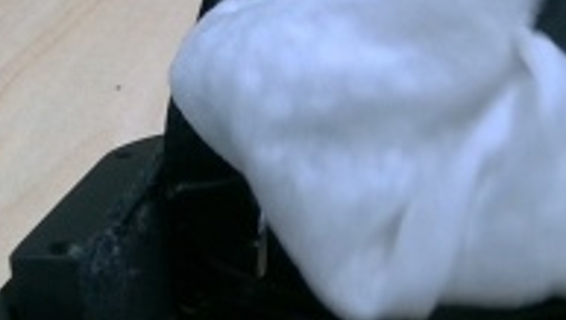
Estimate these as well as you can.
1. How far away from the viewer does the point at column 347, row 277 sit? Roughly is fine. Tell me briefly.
About 2 inches.
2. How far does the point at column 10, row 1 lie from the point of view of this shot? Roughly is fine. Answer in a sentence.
The depth is 6 inches.
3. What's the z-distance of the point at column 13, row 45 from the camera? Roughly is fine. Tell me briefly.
6 inches from the camera.
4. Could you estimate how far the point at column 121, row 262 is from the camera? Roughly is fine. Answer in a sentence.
The camera is 3 inches from the point at column 121, row 262.
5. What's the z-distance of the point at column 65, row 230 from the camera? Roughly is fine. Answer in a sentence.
The depth is 3 inches.
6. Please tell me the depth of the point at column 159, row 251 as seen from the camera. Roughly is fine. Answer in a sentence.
It's 3 inches away.
